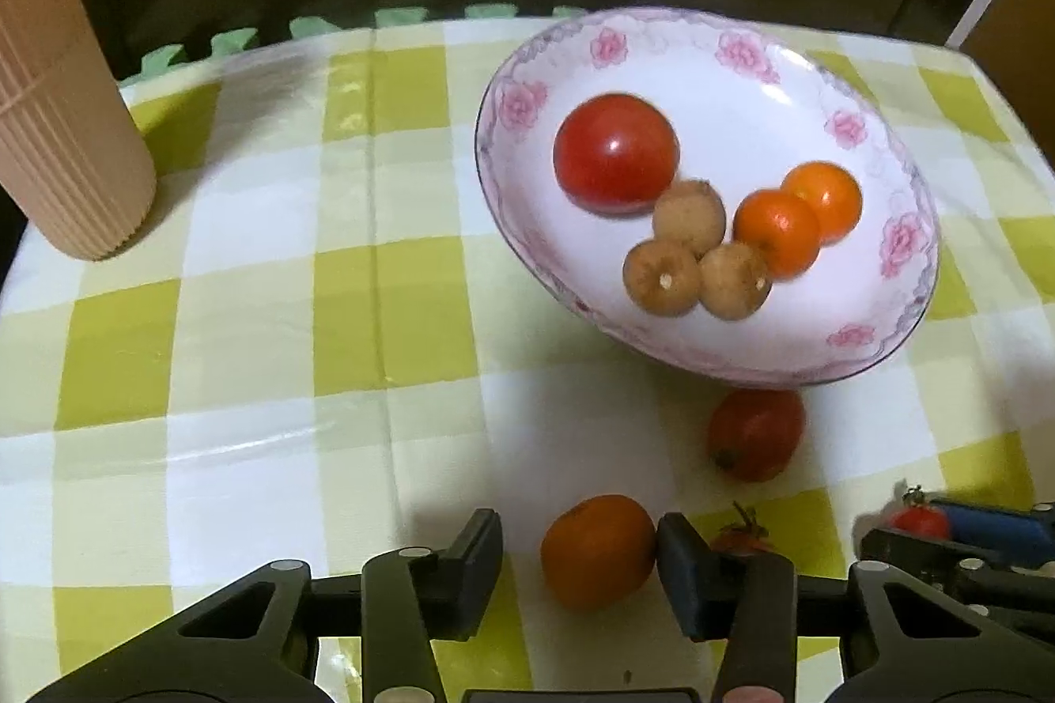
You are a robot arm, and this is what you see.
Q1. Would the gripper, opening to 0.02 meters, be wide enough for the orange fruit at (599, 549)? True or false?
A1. False.

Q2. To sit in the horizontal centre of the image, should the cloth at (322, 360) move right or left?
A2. Right.

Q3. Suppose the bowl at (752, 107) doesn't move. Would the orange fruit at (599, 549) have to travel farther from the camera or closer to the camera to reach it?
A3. Farther.

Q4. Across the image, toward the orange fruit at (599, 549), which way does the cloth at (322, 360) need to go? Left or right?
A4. Right.

